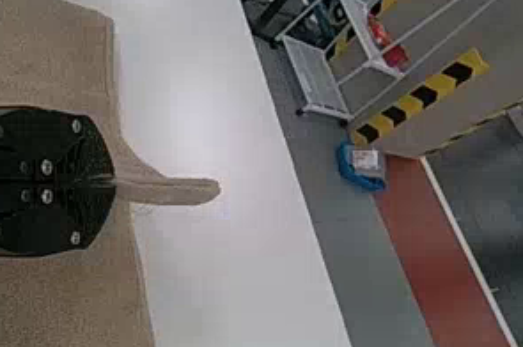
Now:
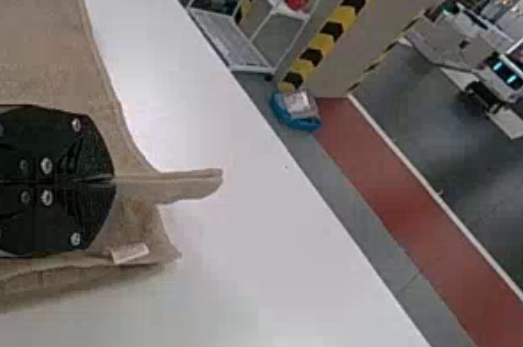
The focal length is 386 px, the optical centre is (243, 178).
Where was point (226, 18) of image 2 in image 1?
[317, 52]
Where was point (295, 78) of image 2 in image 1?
[370, 132]
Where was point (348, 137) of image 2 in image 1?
[409, 204]
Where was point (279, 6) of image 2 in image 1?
[375, 60]
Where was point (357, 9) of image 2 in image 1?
[458, 81]
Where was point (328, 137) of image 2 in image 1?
[388, 200]
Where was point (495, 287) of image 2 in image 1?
out of view
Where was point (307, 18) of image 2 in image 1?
[401, 77]
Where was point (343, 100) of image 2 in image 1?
[415, 162]
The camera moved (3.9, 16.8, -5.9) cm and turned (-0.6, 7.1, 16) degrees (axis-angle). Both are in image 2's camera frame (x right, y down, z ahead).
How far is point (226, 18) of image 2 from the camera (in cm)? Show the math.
Same point in image 1: (317, 52)
Lens distortion: small
With the camera's turn undone = (317, 52) rotated by (0.6, -7.1, -16) degrees = (231, 40)
Disparity in y = 40 - 18 = 22 px
Pixels from centre = 40 - 178 = -138 px
Depth = (focal length × move down - pixels from centre × move ahead) / disparity = (386 × 16.8 - (-138) × (-5.9)) / 22 = (6484.8 - 814.2) / 22 = 5670.6 / 22 = 257.8 cm
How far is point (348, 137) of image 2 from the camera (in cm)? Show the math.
Same point in image 1: (409, 204)
Lens distortion: small
With the camera's turn undone = (409, 204) rotated by (0.6, -7.1, -16) degrees = (356, 161)
Disparity in y = 161 - 137 = 24 px
Pixels from centre = 161 - 178 = -17 px
Depth = (focal length × move down - pixels from centre × move ahead) / disparity = (386 × 16.8 - (-17) × (-5.9)) / 24 = (6484.8 - 100.3) / 24 = 6384.5 / 24 = 266.0 cm
